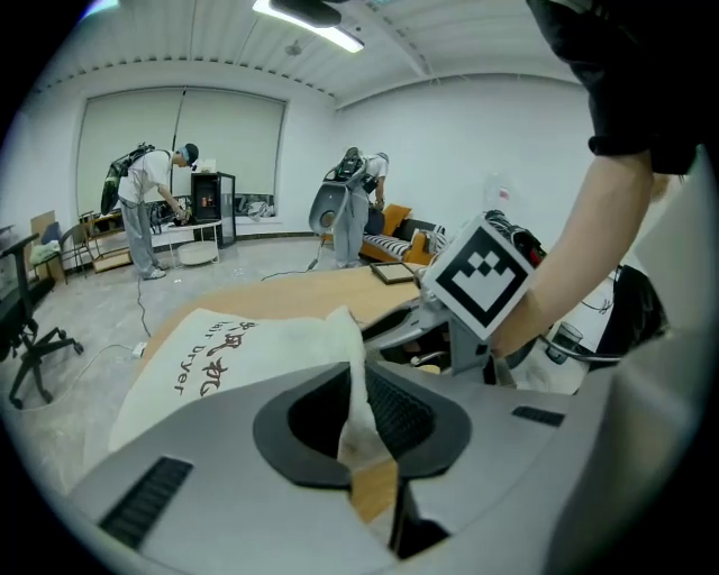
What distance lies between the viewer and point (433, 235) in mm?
1470

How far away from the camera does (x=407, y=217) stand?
2114 millimetres

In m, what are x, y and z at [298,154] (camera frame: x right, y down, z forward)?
(-1.131, -2.408, 2.584)

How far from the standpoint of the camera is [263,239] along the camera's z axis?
8.843ft

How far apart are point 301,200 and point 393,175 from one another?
184.5 cm

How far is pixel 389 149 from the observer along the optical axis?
2087mm

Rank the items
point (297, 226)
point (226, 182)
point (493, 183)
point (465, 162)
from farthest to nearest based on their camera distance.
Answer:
point (297, 226), point (226, 182), point (465, 162), point (493, 183)

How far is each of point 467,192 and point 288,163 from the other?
293.8 centimetres

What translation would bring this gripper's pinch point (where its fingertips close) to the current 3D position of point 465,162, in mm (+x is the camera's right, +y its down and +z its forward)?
(1190, -1427, 1362)

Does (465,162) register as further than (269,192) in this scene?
No

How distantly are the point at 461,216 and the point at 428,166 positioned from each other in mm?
769

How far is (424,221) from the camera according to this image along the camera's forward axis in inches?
77.00

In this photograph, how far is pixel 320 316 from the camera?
1.011 feet

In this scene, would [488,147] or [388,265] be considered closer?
[388,265]

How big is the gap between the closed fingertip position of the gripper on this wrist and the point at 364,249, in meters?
1.84

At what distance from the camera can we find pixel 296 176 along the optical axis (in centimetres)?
275.4

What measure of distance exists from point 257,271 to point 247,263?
299 millimetres

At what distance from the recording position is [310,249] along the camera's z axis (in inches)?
95.51

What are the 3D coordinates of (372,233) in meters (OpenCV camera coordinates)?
(0.156, -0.605, 1.953)

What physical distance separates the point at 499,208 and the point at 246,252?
291.0cm

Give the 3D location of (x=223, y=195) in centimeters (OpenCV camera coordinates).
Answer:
(-190.3, -123.1, 182.3)

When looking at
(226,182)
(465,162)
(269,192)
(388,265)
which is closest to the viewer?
(388,265)

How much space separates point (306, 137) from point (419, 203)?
2518mm

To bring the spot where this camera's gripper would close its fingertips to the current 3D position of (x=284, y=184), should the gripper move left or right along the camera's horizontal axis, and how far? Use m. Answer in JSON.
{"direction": "left", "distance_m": 1.373}

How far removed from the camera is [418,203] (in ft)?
6.55

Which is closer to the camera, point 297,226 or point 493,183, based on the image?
point 493,183
